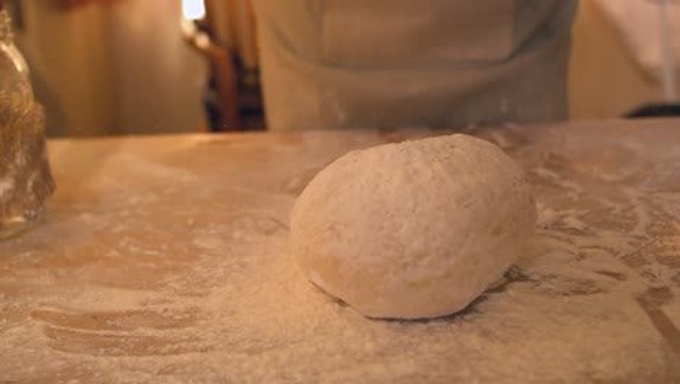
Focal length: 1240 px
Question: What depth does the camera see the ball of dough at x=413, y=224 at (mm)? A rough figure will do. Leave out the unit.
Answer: 890

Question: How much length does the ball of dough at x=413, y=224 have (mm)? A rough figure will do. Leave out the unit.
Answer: 180

